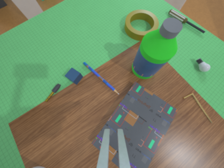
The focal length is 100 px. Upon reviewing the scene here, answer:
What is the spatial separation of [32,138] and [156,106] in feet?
1.00

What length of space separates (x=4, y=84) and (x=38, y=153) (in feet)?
0.69

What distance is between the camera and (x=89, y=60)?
0.30 m

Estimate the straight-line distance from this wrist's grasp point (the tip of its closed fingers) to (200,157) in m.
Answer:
0.25

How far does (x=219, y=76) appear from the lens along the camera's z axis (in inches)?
11.33

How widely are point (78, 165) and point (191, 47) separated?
0.45 m

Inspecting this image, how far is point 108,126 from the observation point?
229 mm

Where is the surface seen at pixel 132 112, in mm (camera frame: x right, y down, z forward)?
(49, 67, 239)

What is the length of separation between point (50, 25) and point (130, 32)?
0.881ft

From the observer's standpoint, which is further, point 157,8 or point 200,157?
point 157,8

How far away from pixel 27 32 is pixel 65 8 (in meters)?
0.15

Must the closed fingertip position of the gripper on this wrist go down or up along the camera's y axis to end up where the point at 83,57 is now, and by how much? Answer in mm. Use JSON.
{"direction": "up", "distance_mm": 139}

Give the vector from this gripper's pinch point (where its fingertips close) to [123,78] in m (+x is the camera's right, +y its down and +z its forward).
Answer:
(0.031, -0.075, 0.157)

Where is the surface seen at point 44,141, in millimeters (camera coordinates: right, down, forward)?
(-159, 134, 236)

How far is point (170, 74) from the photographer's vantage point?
0.946ft

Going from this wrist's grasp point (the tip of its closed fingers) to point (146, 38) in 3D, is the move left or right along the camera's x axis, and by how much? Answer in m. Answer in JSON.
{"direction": "right", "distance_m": 0.064}

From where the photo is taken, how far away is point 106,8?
14.35 inches

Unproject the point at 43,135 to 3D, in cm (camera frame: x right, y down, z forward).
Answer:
(-16.4, 12.2, 24.0)

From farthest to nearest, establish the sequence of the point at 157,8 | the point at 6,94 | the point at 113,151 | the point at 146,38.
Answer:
the point at 157,8
the point at 6,94
the point at 113,151
the point at 146,38

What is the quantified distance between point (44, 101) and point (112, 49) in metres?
0.24

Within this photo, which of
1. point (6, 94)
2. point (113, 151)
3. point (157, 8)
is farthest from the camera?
point (157, 8)

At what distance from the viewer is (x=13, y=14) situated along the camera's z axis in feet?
4.06

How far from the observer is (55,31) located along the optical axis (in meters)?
0.33

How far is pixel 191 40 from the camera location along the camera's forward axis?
0.33m

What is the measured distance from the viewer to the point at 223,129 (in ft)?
0.81

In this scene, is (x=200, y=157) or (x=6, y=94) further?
(x=6, y=94)
